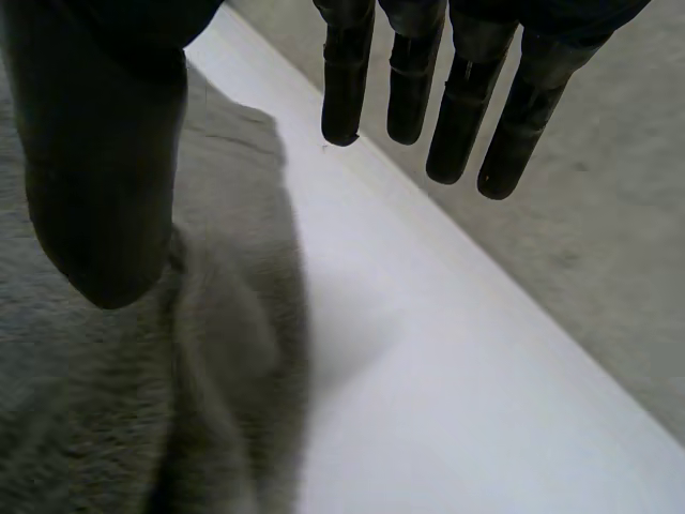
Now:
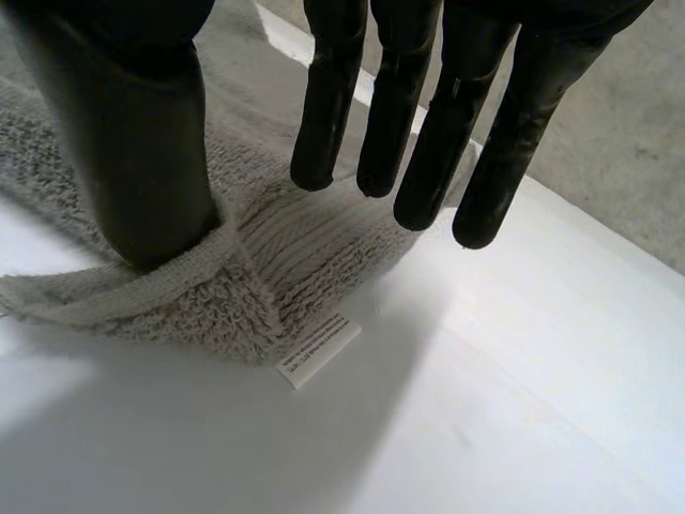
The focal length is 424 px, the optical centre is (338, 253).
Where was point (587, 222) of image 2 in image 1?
[645, 428]
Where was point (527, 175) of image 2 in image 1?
[579, 346]
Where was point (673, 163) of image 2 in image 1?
out of view
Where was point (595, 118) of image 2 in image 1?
[674, 308]
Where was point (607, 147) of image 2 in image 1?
[683, 344]
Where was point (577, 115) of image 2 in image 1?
[652, 298]
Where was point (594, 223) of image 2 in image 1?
[654, 429]
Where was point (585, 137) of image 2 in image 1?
[658, 325]
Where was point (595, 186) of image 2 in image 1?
[661, 383]
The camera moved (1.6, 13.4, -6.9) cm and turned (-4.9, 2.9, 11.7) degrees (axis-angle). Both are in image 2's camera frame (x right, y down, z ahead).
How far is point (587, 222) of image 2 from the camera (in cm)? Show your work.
In image 1: (645, 428)
Lens distortion: small
Corrected for the turn = (645, 428) rotated by (4.9, -2.9, -11.7) degrees = (630, 323)
Shift in y = 323 - 222 = 101 px
Pixels from centre = 323 - 253 = 70 px
Depth = (focal length * move down - pixels from centre * move ahead) / shift = (424 * 13.4 - 70 * (-6.9)) / 101 = (5681.6 - (-483)) / 101 = 6164.6 / 101 = 61.0 cm
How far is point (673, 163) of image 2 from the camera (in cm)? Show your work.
In image 1: out of view, so can't triangulate
Estimated depth: about 57.3 cm
